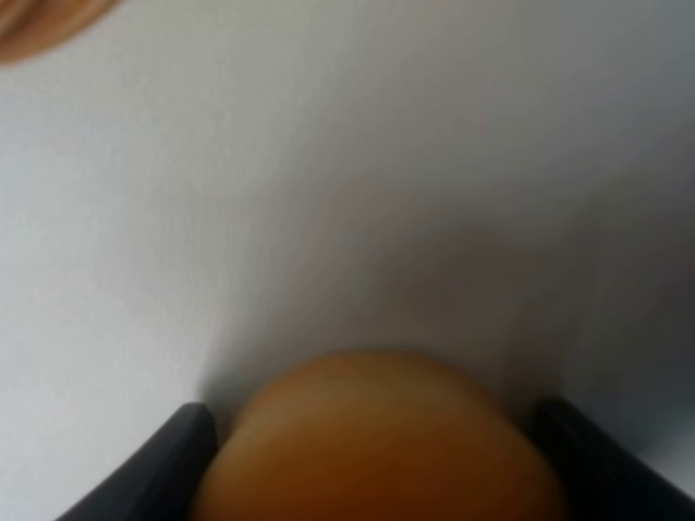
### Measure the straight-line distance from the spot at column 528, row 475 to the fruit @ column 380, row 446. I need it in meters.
Just about 0.022m.

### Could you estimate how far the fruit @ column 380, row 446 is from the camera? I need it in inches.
It's about 3.5in away.

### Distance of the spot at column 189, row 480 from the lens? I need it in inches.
Estimated at 4.2in.

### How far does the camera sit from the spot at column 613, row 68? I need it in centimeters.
Close to 9.9cm.

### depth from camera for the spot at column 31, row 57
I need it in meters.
I'd say 0.100m.

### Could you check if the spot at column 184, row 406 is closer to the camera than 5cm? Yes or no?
no

